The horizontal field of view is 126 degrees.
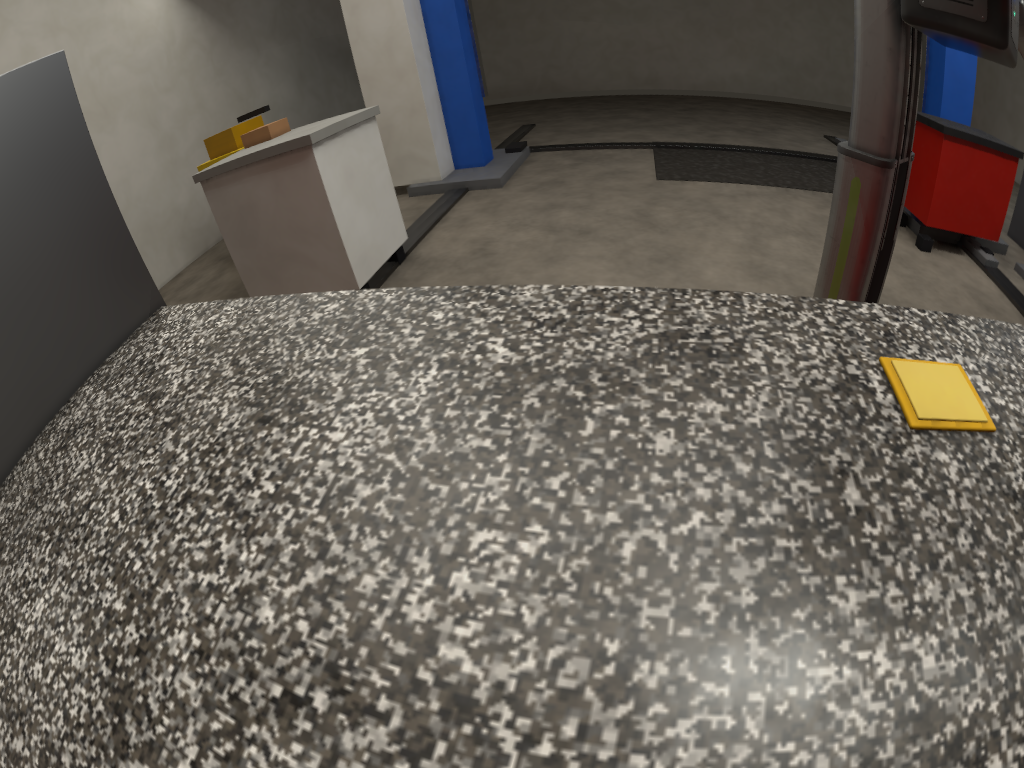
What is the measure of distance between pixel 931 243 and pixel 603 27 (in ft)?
27.172

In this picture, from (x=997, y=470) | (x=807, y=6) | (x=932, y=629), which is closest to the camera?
(x=932, y=629)

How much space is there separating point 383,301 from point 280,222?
6.797ft

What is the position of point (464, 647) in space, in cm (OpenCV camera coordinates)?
(-2.1, 11.7, 18.3)

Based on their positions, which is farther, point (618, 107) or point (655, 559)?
point (618, 107)

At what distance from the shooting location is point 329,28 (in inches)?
199.47

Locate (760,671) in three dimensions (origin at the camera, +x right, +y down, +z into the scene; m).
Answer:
(0.105, 0.121, 0.150)

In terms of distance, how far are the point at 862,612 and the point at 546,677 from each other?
150mm

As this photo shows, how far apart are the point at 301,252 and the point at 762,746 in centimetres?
249.2

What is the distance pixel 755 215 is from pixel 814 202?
0.684m

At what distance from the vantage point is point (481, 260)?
99.55 inches

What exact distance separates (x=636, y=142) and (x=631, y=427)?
4714 millimetres

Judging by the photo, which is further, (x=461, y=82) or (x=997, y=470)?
(x=461, y=82)

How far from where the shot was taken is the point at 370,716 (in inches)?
6.32

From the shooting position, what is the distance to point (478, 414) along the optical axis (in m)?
0.295

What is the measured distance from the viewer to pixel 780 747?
123 millimetres

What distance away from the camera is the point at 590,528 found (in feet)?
0.727

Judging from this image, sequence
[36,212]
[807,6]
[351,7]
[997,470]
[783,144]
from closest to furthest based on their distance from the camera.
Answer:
[997,470] < [36,212] < [351,7] < [783,144] < [807,6]

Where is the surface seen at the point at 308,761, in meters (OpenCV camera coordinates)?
(-0.090, 0.166, 0.143)

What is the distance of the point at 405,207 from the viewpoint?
3542 mm

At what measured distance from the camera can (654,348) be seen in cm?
31.8

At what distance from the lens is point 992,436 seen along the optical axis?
0.196 meters
